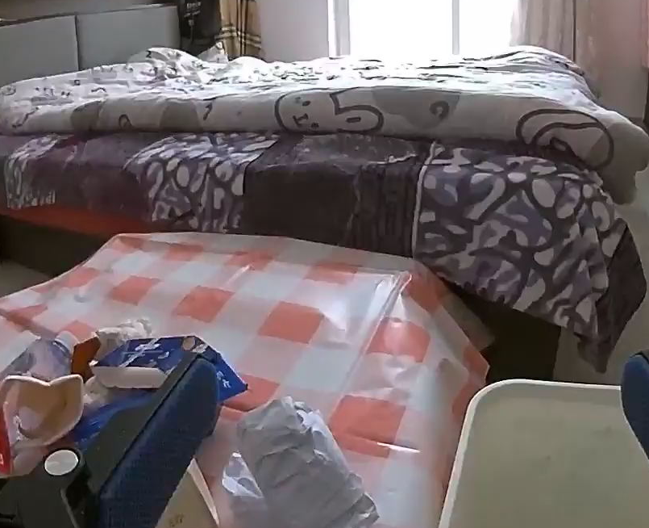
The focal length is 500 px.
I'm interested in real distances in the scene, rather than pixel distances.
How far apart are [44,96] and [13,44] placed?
1.214 feet

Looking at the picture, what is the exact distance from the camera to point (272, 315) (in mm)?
500

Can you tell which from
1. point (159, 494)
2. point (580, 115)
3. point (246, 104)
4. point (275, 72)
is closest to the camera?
point (159, 494)

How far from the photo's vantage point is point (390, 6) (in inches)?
97.39

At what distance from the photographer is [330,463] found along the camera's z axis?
0.264 m

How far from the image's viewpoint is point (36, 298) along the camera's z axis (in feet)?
1.986

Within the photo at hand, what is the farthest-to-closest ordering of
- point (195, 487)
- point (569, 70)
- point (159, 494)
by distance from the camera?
1. point (569, 70)
2. point (195, 487)
3. point (159, 494)

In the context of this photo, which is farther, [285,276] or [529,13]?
[529,13]

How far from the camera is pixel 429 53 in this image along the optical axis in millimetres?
2501

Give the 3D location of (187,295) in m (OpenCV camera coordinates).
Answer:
(-0.155, 0.037, 0.547)

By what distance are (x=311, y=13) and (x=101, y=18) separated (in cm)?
123.6

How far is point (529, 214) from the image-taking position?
557 millimetres

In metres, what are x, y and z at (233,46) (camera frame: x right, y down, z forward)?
(-0.553, -1.196, 2.591)

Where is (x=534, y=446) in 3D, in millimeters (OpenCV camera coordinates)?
(176, 164, 387)

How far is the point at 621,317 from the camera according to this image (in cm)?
57.0

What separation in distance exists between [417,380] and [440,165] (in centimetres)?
33.6

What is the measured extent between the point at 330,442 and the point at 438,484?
0.095 m

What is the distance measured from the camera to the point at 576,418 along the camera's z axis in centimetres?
36.4

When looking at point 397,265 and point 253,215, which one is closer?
point 397,265

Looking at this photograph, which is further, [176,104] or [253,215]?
[176,104]

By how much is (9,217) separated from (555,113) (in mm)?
1372

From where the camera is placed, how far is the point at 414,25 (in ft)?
8.082

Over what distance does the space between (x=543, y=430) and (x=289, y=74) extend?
1423 mm
